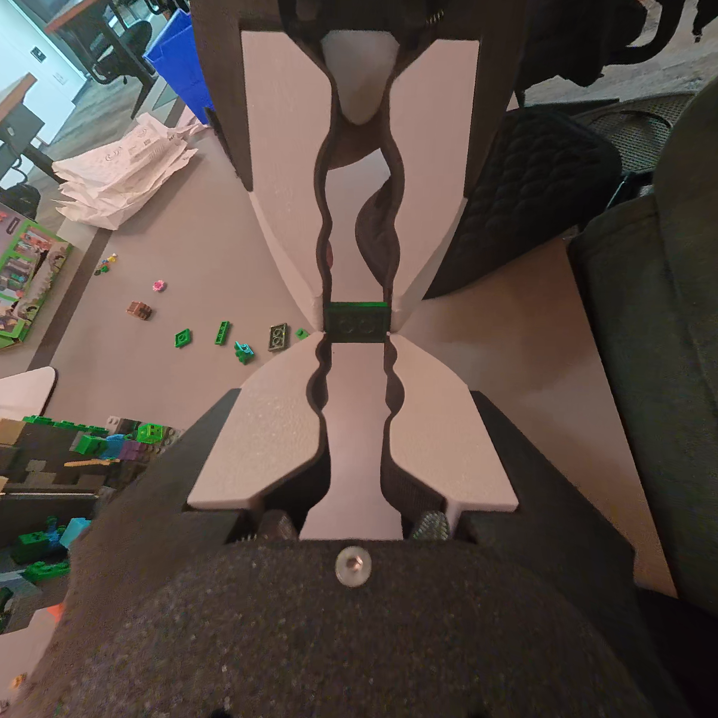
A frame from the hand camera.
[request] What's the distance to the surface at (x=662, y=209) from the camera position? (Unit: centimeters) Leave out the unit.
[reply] 14.6
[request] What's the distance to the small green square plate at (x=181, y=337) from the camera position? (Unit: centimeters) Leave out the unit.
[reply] 30.5
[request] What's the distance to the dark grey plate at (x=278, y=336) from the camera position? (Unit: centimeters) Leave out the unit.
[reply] 25.9
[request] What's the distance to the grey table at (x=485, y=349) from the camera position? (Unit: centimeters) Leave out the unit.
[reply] 19.5
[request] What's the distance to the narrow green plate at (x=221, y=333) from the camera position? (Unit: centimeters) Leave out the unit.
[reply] 28.3
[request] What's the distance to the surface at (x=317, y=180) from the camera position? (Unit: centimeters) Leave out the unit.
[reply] 10.0
